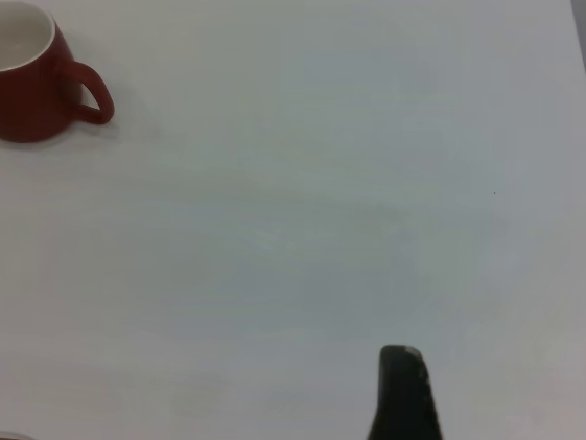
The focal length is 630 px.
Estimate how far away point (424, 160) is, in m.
0.58
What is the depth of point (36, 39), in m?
0.52
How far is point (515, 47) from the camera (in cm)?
66.1
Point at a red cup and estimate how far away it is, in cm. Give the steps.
Position in the image: (26, 79)
Edge pixels: (41, 9), (41, 140)
Apparent size = 140 - 9 = 131 px
Actual size ≈ 10.7 cm
Distance = focal length * actual size / apparent size = 630 * 10.7 / 131 = 51.5 cm
